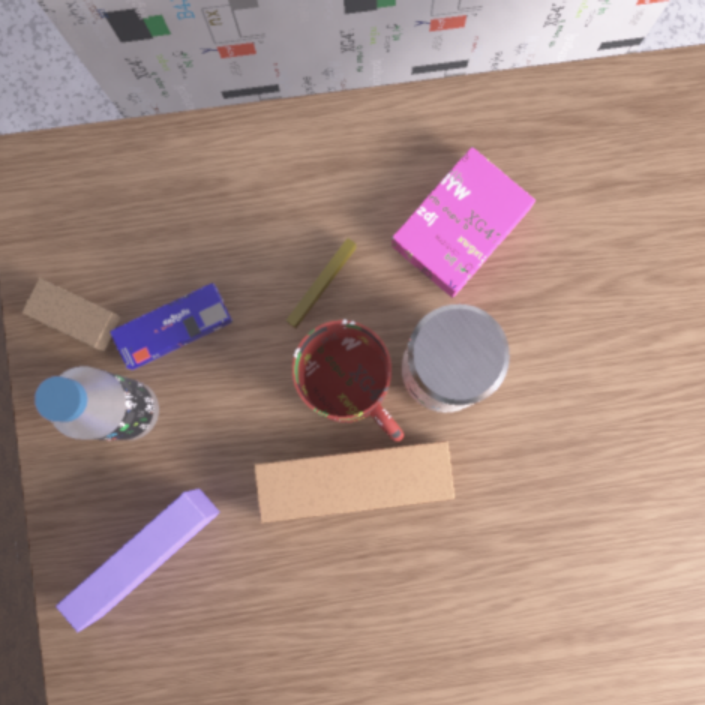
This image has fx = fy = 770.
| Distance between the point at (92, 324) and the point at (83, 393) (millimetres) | 142 |
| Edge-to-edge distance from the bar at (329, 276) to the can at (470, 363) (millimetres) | 87 |
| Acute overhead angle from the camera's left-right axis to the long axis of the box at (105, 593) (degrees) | 42 |
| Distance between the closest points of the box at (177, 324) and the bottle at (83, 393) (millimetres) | 8 |
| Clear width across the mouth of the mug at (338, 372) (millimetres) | 71 |
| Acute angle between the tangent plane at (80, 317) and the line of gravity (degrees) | 90 |
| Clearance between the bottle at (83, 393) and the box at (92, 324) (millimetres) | 28 |
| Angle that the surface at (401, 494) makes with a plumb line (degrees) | 90 |
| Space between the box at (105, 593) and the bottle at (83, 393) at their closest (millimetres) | 65 |
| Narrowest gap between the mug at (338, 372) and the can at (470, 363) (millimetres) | 11 |
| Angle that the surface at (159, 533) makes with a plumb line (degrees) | 90 |
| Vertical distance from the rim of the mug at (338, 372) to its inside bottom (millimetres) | 78 |
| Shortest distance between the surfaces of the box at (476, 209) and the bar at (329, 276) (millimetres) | 30 |
